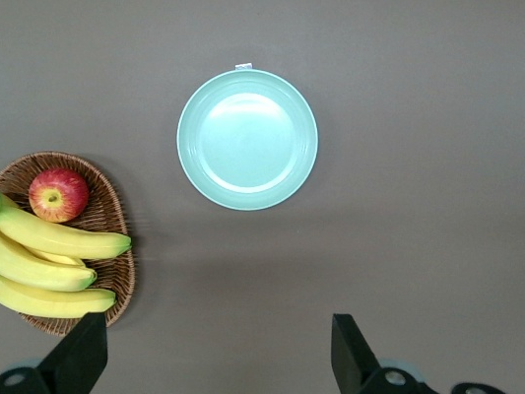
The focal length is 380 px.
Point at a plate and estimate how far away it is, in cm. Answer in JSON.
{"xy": [246, 139], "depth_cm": 54.9}
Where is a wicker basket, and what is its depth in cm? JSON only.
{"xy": [101, 215], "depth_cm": 56.0}
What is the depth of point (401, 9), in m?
0.528
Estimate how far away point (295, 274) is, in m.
0.576
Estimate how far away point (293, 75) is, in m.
0.544
